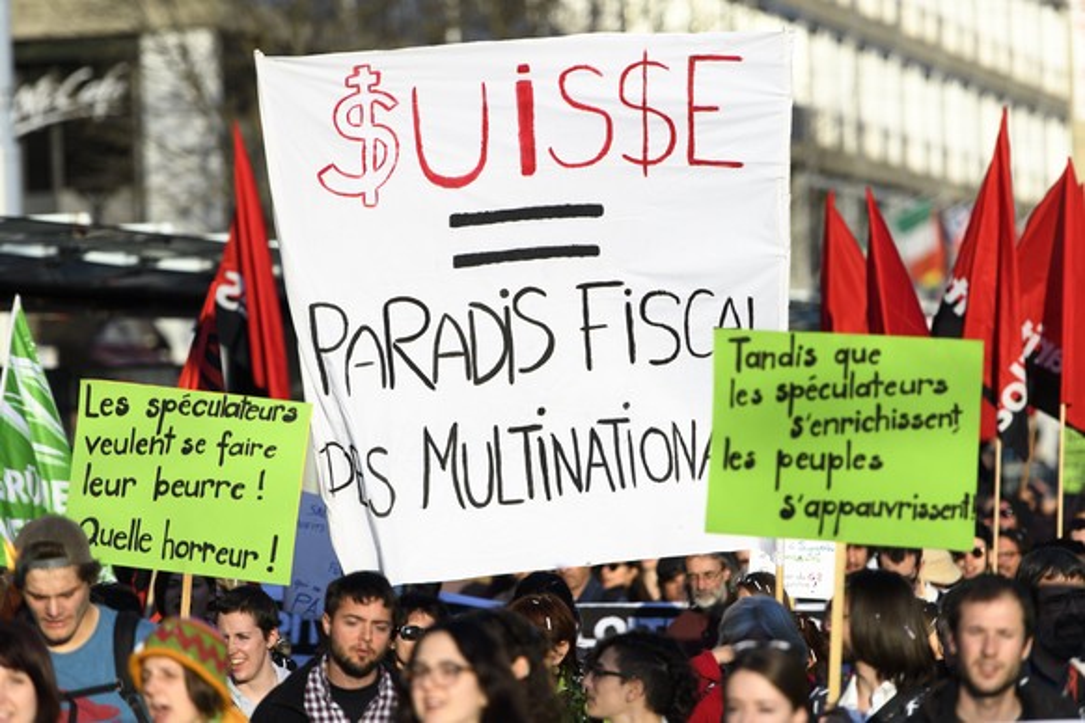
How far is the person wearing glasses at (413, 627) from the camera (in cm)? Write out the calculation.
Edge pixels: (440, 600), (392, 661)
Physical span ≈ 26.4 cm
Span in the image = √((440 - 392)² + (661 - 600)²) = 78 px
Focal length ≈ 3620 px
Distance = focal length × physical span / span in the image = 3620 × 26.4 / 78 = 1225.2 cm
